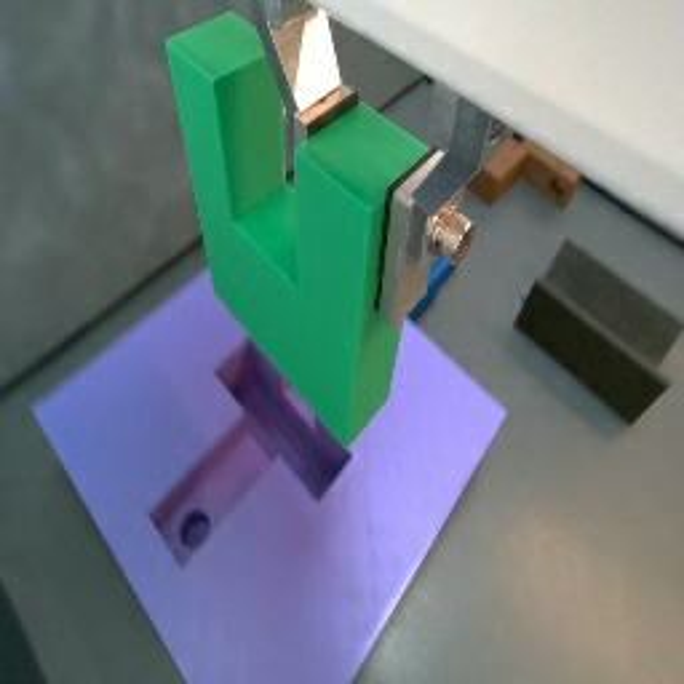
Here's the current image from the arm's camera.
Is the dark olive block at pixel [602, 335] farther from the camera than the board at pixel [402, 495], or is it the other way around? the dark olive block
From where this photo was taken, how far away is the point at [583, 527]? 32.0cm
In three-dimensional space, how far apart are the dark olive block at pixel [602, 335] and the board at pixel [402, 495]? 21.6cm
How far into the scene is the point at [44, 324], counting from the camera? 34.4cm
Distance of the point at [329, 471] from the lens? 31.5cm
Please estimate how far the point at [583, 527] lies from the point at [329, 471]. 19.9cm
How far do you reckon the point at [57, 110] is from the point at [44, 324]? 13.3cm
